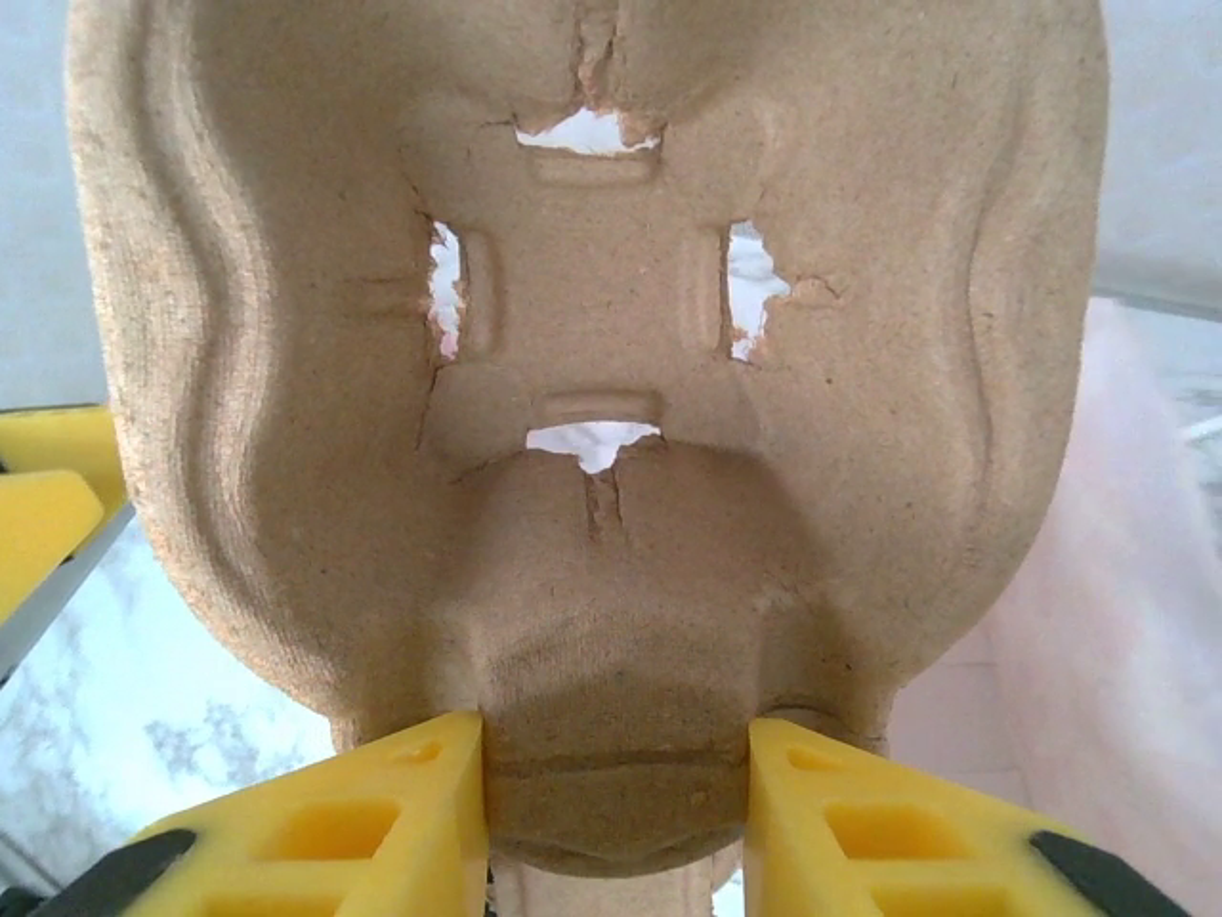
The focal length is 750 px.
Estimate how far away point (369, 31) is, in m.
0.082
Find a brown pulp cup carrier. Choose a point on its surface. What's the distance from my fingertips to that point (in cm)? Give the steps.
Where the fingertips would meet: pixel (615, 754), depth ≈ 9.3 cm
Brown pulp cup carrier: pixel (592, 363), depth ≈ 10.8 cm
Forward = object depth - fingertip depth = 10.8 - 9.3 = 1.5 cm
Right of the fingertips ≈ -0.3 cm
Down from the fingertips ≈ -5.0 cm
Total distance = sqrt(forward^2 + right^2 + down^2) = sqrt(1.5^2 + (-0.3)^2 + (-5.0)^2) = 5.2 cm
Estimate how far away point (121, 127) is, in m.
0.069
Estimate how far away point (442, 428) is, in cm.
10.6
